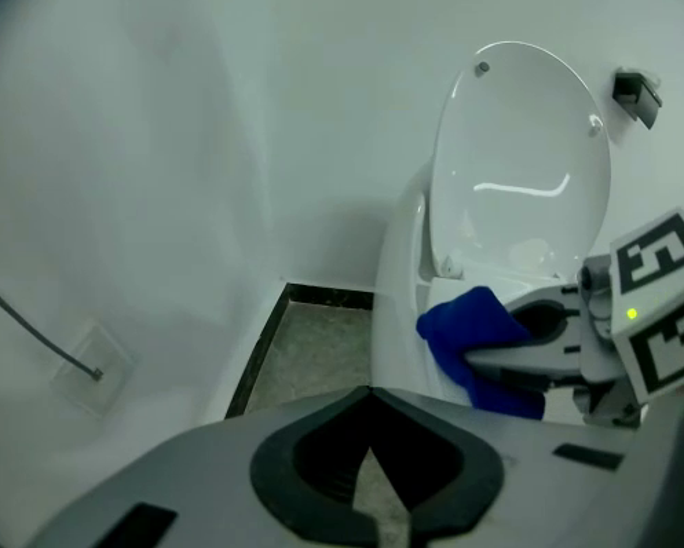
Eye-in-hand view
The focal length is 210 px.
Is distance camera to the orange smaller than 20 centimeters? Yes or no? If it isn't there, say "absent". absent
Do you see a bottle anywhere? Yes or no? no
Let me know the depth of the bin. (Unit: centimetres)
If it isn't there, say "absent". absent
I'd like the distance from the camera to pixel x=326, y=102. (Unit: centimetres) approx. 45.3 centimeters
